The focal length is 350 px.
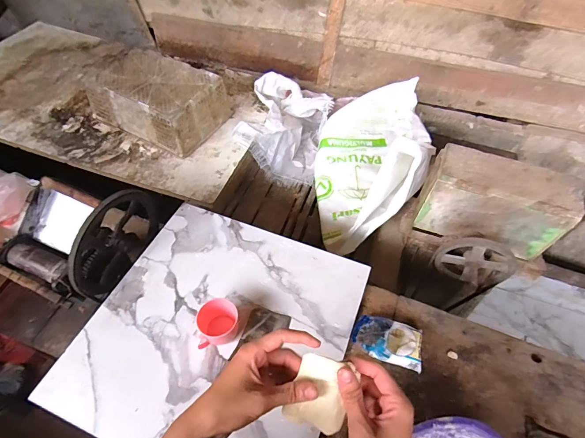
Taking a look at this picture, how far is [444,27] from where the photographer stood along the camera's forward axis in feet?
4.425

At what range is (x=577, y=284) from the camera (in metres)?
1.582

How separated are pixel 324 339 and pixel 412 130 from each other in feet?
3.262

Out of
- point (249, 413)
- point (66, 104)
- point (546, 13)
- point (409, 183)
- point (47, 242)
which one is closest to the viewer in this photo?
point (249, 413)

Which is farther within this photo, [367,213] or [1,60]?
[1,60]

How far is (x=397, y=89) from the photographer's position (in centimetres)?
142.2

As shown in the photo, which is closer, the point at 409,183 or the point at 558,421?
the point at 558,421

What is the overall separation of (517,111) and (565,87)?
18.1cm

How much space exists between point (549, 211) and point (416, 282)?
1.453 ft

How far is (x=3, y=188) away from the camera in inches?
44.80

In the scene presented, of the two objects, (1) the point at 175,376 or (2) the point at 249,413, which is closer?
(2) the point at 249,413

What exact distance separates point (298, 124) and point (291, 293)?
0.928m

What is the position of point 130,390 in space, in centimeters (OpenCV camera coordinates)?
(-28.9, 30.8, 62.8)

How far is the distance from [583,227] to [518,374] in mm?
1393

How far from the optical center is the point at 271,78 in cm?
145.6

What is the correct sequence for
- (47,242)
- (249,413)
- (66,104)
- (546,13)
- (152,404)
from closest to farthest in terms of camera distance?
1. (249,413)
2. (152,404)
3. (47,242)
4. (546,13)
5. (66,104)

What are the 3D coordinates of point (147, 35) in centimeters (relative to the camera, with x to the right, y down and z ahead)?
(-70.5, -89.4, 170.4)

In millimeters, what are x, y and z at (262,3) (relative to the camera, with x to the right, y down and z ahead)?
(-125, -893, 1448)

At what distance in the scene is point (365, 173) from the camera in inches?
50.31

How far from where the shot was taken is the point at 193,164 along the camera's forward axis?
126.4cm

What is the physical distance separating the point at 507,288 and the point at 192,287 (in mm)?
1553

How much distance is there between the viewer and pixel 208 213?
0.878 m

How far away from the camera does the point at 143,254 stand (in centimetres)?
80.4
